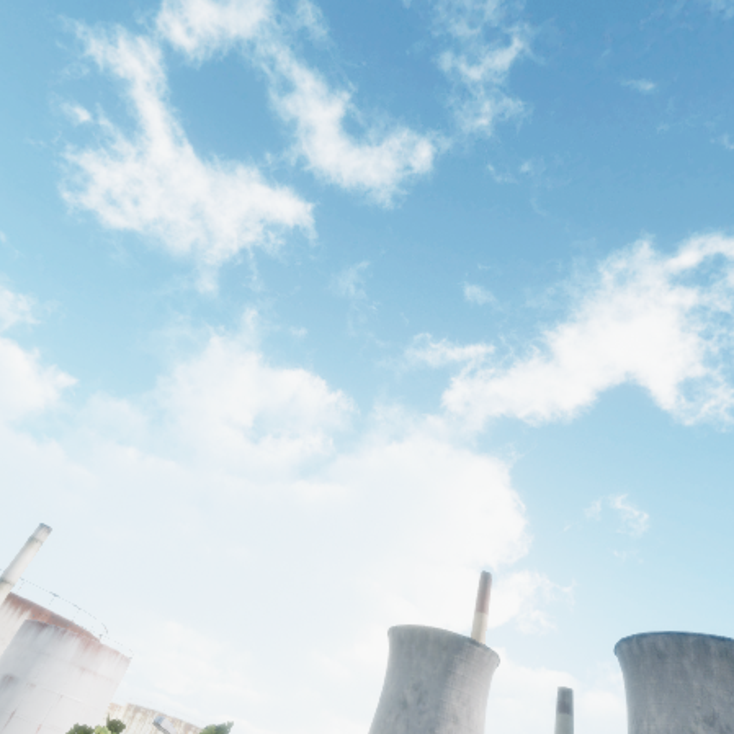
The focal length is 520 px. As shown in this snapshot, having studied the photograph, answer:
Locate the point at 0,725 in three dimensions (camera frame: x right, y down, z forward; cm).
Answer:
(-3636, 3616, 4995)

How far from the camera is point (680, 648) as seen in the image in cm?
7466

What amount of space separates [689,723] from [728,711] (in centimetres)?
541

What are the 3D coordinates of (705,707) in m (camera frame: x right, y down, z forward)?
(47.49, 48.30, 68.91)

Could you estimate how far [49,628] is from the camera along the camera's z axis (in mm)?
56193

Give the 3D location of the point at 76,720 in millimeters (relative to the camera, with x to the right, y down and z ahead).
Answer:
(-30855, 38109, 53284)

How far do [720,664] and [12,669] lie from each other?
299 ft

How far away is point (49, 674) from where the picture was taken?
53.4 metres

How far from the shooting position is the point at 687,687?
71.5m

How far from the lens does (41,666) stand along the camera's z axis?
53.7m

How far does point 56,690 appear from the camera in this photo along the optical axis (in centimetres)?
5293

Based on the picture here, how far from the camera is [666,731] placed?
6961 cm

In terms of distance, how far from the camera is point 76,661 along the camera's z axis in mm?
55016

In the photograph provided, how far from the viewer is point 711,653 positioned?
2860 inches
